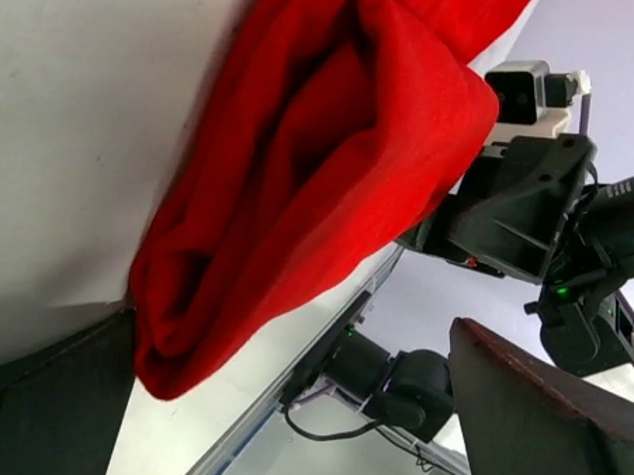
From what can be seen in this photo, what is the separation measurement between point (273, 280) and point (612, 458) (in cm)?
7.6

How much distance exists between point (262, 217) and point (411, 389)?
461 mm

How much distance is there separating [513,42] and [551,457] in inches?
26.50

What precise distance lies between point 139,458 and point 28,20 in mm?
208

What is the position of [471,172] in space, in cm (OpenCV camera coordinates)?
(11.5, -4.8, 41.3)

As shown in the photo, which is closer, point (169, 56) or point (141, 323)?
point (169, 56)

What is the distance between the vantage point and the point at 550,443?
8.4 centimetres

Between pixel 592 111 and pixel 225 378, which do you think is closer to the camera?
pixel 225 378

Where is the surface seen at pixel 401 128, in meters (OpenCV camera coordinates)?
(0.017, -0.022, 0.114)

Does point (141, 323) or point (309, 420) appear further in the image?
point (309, 420)

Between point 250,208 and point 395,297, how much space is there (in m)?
0.784

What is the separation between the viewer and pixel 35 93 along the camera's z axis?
82mm

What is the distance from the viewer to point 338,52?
116 millimetres

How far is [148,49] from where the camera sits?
99 mm

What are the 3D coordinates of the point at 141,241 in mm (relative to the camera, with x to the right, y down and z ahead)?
(-43, 1, 133)

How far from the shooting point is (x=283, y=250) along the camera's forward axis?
0.121 metres

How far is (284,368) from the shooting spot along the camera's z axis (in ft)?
1.533

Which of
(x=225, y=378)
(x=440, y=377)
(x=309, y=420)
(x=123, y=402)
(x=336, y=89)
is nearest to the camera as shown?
(x=336, y=89)

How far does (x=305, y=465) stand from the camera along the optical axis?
119.9 centimetres

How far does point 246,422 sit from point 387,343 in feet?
1.674

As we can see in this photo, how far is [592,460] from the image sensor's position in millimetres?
71

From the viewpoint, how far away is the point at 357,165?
0.114m

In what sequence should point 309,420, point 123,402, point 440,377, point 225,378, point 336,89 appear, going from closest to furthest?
point 336,89
point 123,402
point 225,378
point 440,377
point 309,420
